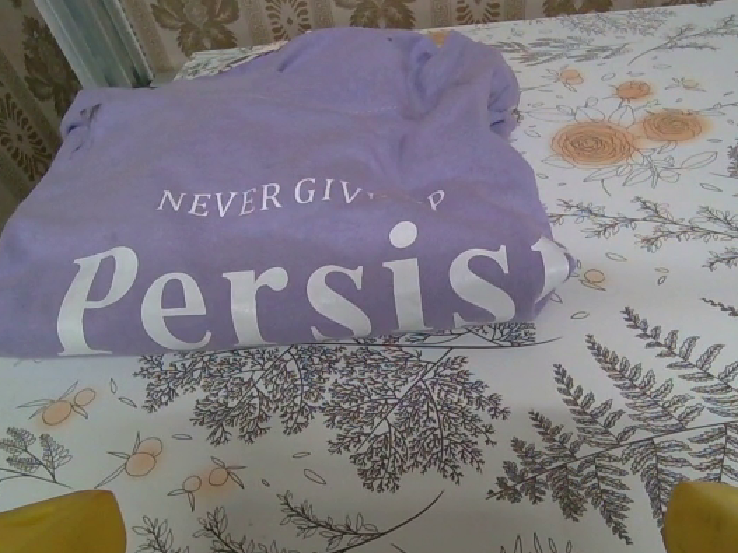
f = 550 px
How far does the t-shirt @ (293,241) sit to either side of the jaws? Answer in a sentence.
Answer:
My estimate is 1.3 inches to the left.
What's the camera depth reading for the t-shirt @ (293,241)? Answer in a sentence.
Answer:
I'd estimate 7.8 inches.
